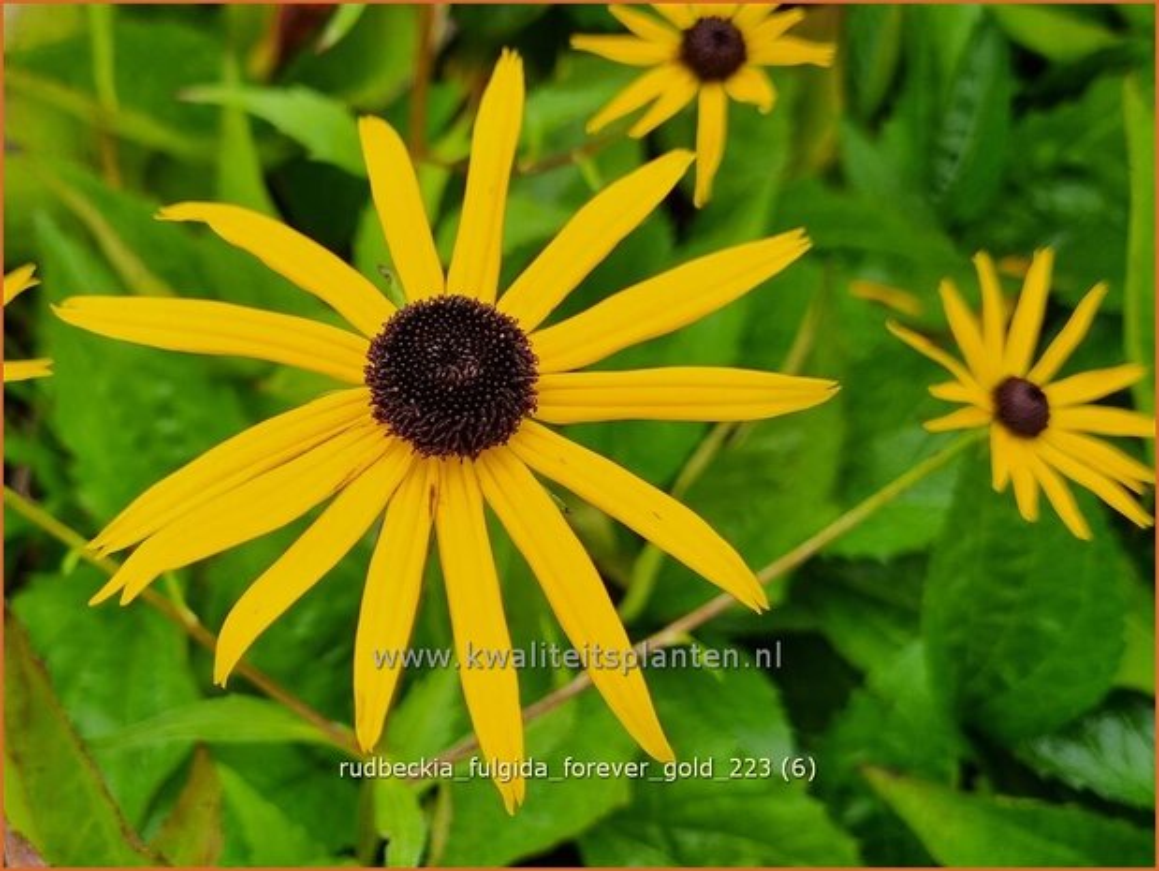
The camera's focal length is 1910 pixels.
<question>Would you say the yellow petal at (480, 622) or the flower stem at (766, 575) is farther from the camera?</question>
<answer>the flower stem</answer>
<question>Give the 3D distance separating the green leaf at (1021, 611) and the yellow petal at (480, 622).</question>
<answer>roughly 8.7cm</answer>
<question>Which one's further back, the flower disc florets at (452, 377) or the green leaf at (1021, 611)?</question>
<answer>the green leaf</answer>
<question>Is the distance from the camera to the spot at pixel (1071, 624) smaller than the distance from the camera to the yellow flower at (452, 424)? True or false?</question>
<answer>false</answer>
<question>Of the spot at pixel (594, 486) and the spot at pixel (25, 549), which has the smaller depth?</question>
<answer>the spot at pixel (594, 486)</answer>
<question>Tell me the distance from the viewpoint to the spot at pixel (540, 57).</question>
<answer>roughly 28.6cm</answer>
